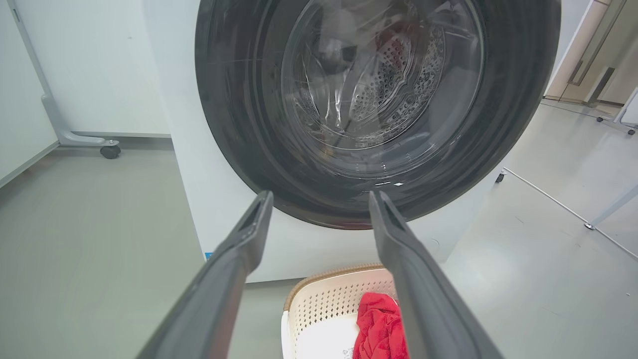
> So how far away from us is the spot at pixel <175, 129> in this picture? Tell me briefly.
Roughly 32.8 cm from the viewpoint.
> how far away is the spot at pixel <260, 276> from the camera in this shot
Tell me briefly.
It's roughly 53.1 cm from the lens.
> Which one's nearer, the spot at pixel <350, 24> or the spot at pixel <371, 346>? Tell me briefly.
It looks like the spot at pixel <350, 24> is nearer.
> How far apart are the spot at pixel <289, 151> and the spot at pixel <260, 276> in real space, point to point? Tell me briefly.
Somewhere around 31.2 cm.
> Assess if the spot at pixel <546, 174> is at a larger distance from the camera than the spot at pixel <151, 25>.
yes
> So how far away from us is the spot at pixel <289, 151> in this picture? Tell me briefly.
Approximately 36.0 cm.
